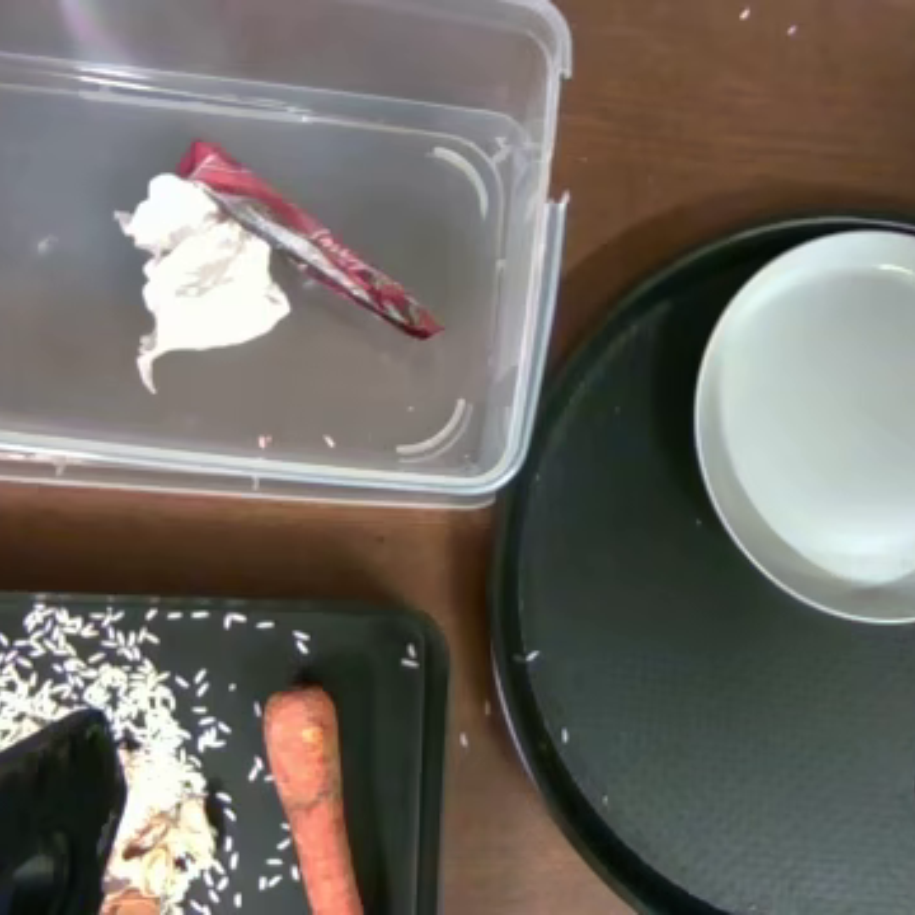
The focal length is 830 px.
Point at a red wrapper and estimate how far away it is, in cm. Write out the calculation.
Pixel: (285, 227)
Opposite edges: (187, 153), (429, 334)
Size in the image = sqrt((429 - 187)^2 + (334 - 153)^2) = 302 px
True size ≈ 13.1 cm
Distance from the camera = focal length * true size / size in the image = 830 * 13.1 / 302 = 36.0 cm
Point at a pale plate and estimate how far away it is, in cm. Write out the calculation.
Pixel: (878, 395)
Opposite edges: (881, 232), (881, 621)
Size in the image = 621 - 232 = 389 px
True size ≈ 18.7 cm
Distance from the camera = focal length * true size / size in the image = 830 * 18.7 / 389 = 39.9 cm
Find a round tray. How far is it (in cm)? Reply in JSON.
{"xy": [720, 712], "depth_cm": 38.8}
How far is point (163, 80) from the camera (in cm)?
38.0
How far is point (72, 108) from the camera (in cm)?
37.7
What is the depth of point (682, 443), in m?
0.398
